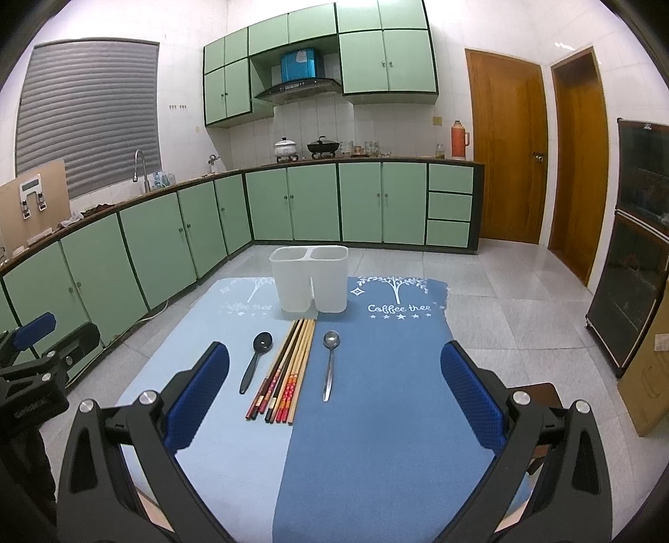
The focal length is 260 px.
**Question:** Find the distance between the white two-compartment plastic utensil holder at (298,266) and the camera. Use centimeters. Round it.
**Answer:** 48 cm

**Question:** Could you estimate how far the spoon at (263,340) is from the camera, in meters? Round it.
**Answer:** 0.44 m

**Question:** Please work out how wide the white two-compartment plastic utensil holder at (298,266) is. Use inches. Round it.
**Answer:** 6 in

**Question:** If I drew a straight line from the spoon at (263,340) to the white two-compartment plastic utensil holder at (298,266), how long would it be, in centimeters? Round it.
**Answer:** 15 cm

